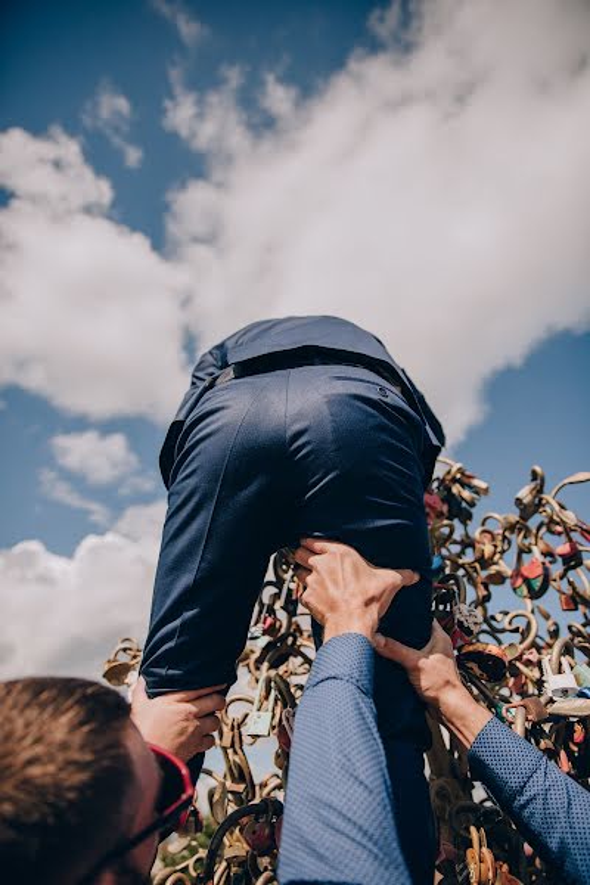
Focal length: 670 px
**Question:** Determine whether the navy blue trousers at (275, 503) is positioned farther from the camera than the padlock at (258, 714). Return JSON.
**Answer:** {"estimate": false}

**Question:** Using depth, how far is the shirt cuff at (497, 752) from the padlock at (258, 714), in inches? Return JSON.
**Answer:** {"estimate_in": 13.9}

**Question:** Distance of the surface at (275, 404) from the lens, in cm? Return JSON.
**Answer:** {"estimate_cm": 81.1}

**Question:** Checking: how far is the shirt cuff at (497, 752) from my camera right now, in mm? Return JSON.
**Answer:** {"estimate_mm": 758}

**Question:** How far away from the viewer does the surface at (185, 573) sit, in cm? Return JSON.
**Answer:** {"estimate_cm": 80.0}

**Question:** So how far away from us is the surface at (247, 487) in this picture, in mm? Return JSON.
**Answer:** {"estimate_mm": 798}

